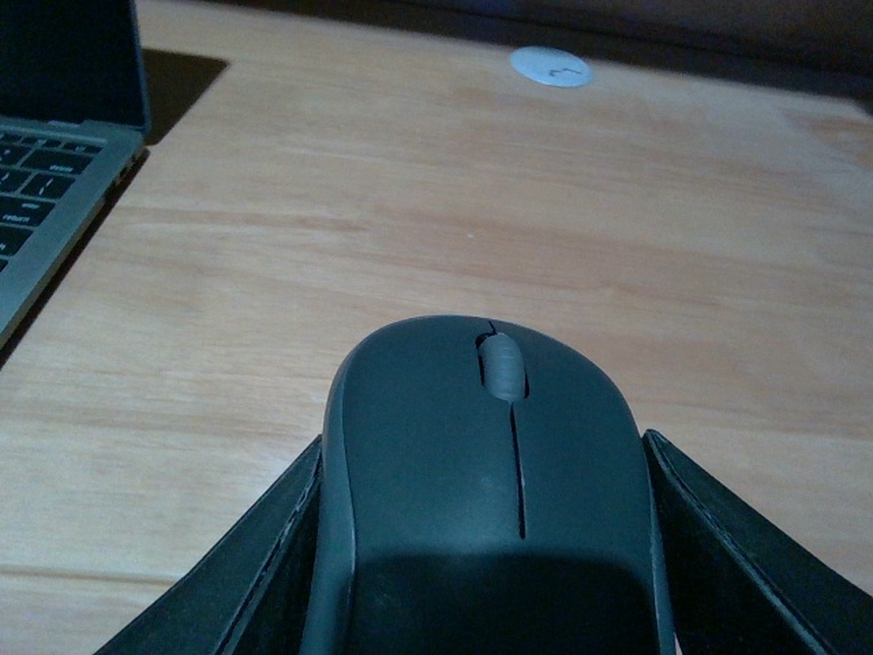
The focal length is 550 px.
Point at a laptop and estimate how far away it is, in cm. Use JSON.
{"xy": [55, 152], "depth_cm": 27.7}
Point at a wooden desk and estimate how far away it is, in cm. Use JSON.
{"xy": [411, 205], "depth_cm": 31.0}
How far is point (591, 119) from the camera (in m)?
0.423
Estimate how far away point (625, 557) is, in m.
0.075
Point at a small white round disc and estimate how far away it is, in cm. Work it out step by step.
Location: (553, 66)
Edges: (510, 60), (592, 74)
Size in pixels = √((592 − 510)² + (74 − 60)²) = 83 px
Physical size ≈ 7.4 cm
Depth = focal length × physical size ÷ size in pixels = 550 × 7.4 ÷ 83 = 49.0 cm
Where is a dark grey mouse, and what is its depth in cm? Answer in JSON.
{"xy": [491, 478], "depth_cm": 7.6}
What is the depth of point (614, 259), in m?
0.304
